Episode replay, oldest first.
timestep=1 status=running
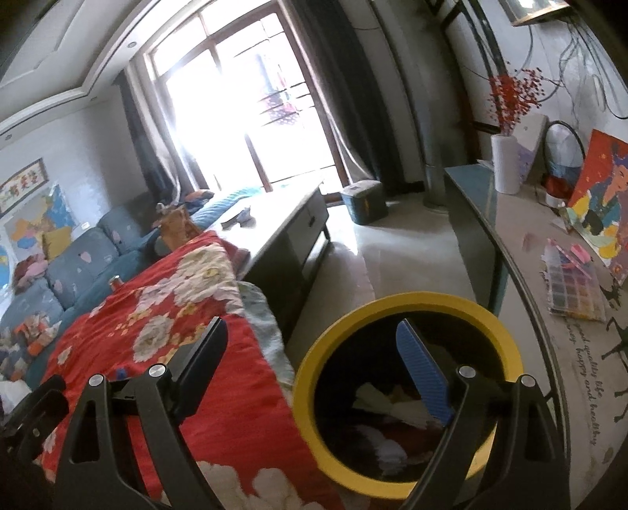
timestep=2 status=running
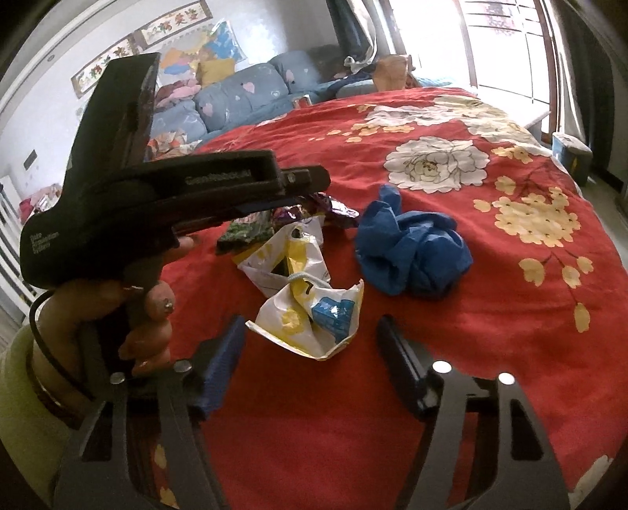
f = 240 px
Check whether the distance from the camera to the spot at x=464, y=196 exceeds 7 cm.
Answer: Yes.
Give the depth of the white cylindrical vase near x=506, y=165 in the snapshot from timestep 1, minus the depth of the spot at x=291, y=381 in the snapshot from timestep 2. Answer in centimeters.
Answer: 43.5
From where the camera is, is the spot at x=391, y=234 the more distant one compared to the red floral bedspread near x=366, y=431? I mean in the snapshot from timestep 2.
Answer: Yes.
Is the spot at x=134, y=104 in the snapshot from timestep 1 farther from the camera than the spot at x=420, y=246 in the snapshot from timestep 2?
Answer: Yes.
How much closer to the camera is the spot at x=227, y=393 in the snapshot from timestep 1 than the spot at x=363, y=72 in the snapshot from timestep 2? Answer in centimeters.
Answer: 143.8
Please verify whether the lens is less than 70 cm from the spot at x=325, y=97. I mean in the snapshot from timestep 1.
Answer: No.
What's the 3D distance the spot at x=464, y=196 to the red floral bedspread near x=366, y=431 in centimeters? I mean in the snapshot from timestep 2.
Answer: 17.9
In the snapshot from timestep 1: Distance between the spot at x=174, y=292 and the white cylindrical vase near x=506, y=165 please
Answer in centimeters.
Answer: 99.1
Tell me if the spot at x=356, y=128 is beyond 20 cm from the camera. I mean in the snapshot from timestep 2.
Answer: Yes.
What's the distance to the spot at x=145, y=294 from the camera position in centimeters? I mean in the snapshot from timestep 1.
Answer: 50.3
